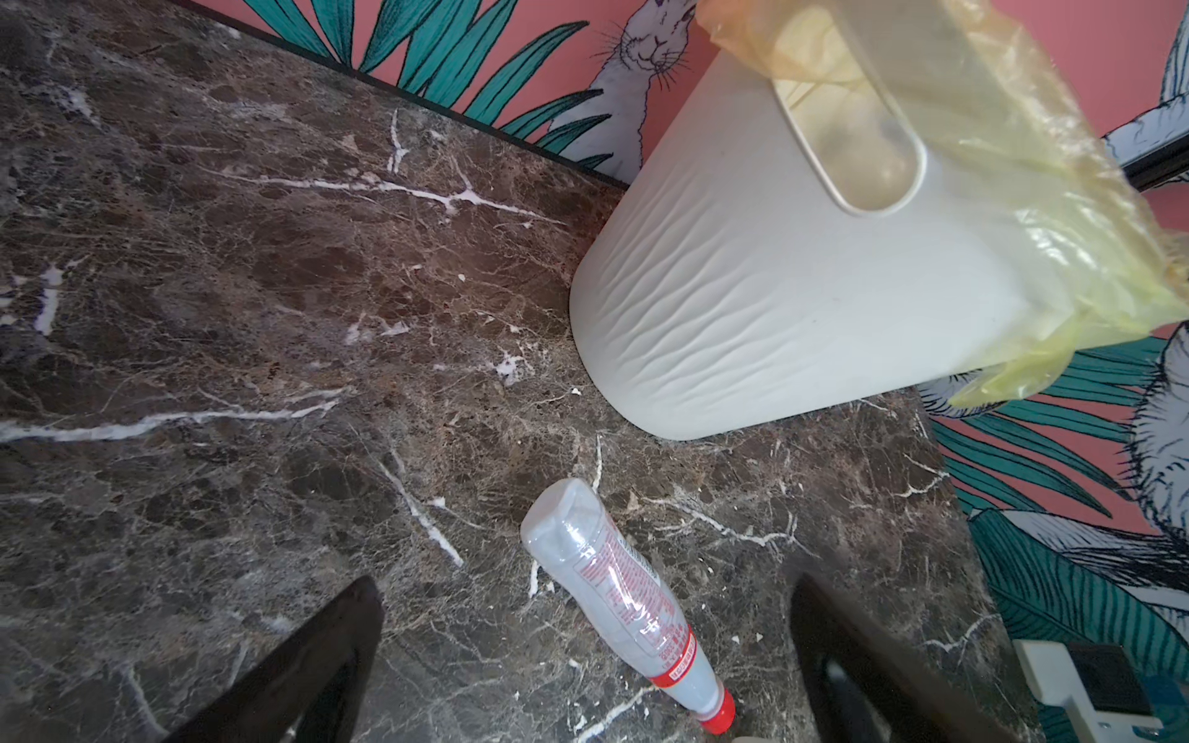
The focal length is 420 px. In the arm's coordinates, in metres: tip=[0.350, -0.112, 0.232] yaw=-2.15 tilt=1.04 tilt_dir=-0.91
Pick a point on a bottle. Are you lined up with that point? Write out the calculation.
Bottle: pixel (571, 537)
Going straight down, the gripper lands at: (418, 596)
Error right in the picture: about 0.074 m
Error up in the picture: about 0.029 m
Picture right, in the arm's axes = (cos(yaw), sin(yaw)) = (cos(-2.15), sin(-2.15)) = (-0.547, -0.837)
Picture up, in the arm's axes = (-sin(yaw), cos(yaw)) = (0.837, -0.547)
Move = error right * picture right + error up * picture up = 0.074 * (-0.547, -0.837) + 0.029 * (0.837, -0.547) = (-0.016, -0.078) m
Target = tip + move = (0.350, -0.112) + (-0.016, -0.078) = (0.334, -0.190) m
Length of the move = sqrt((-0.016)^2 + (-0.078)^2) = 0.080 m
Lined up (within 0.02 m)? 0.080 >= 0.02, so no
